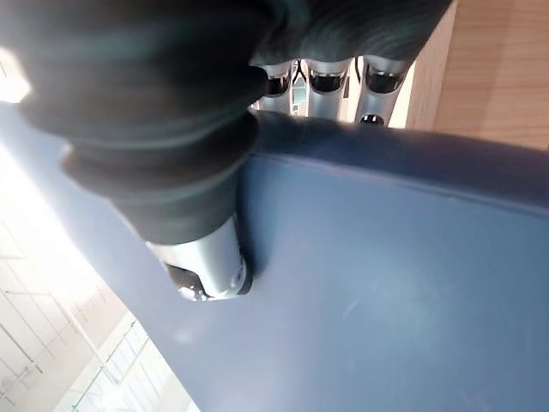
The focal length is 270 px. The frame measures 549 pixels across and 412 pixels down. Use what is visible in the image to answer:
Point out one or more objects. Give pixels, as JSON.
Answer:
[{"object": "blue cover", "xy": [385, 283]}]

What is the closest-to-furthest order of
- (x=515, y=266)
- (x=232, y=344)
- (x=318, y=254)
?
(x=515, y=266)
(x=318, y=254)
(x=232, y=344)

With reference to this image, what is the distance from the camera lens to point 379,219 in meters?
0.069

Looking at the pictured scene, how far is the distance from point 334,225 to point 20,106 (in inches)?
3.04

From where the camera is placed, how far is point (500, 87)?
1.121 feet

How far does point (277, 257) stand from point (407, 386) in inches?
2.86

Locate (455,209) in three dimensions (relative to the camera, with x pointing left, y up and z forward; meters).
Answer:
(-0.043, 0.002, 0.061)

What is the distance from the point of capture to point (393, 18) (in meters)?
0.071

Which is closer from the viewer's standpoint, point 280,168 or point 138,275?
point 280,168

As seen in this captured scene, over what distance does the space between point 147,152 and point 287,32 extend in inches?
1.93

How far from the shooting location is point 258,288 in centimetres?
10.3

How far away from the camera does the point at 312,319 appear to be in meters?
0.098

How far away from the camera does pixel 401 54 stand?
8.4 cm

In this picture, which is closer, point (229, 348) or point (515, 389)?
point (515, 389)

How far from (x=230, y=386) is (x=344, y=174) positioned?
151mm

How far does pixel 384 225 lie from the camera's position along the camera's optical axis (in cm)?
6.9

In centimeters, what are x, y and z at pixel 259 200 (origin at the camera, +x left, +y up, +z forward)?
(0.1, 0.6, 8.2)

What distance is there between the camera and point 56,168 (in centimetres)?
12.9
